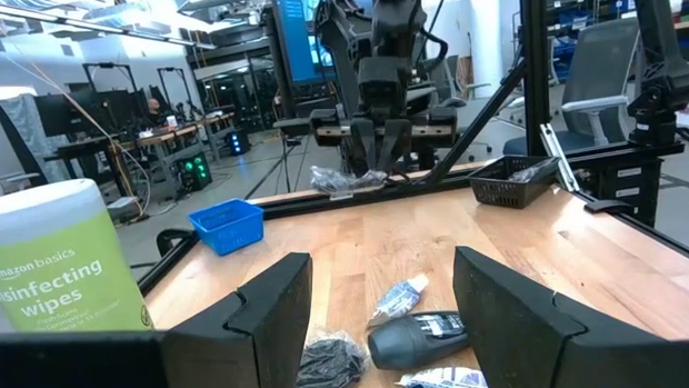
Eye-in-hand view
the spot at (418, 360) distance to camera:
0.32 meters
the spot at (472, 21) distance to camera:
4.24 meters
the spot at (168, 191) distance to camera:
4.23 meters
the spot at (49, 111) distance to camera:
3.46 meters
the spot at (209, 63) distance to camera:
4.99 meters
